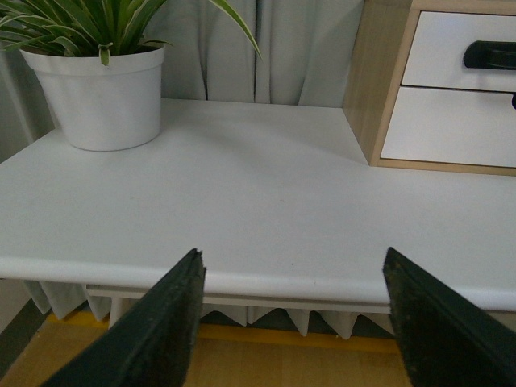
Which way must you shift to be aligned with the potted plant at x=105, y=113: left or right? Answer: left
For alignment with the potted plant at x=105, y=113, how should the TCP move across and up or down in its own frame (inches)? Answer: 8.6 to the left, 2.0 down
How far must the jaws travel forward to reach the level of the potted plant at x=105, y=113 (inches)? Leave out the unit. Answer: 14.1
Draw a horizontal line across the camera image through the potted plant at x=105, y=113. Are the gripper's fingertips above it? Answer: no
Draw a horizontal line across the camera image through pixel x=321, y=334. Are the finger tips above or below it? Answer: above
